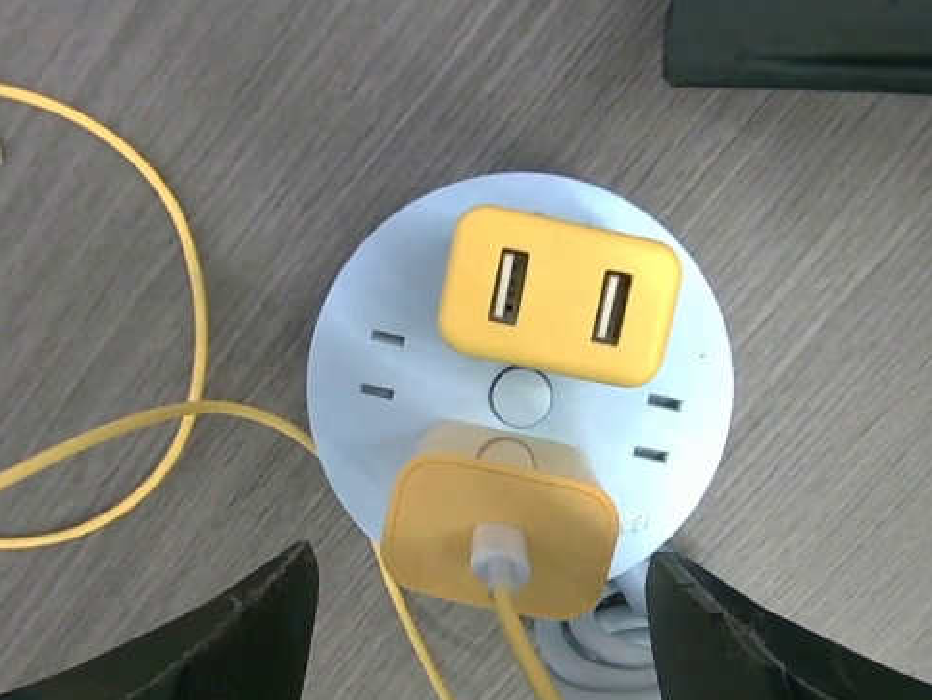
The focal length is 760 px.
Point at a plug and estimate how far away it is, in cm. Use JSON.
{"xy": [544, 295], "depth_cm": 12.9}
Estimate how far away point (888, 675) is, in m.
0.084
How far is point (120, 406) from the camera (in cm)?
20.4
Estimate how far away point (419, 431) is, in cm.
17.8
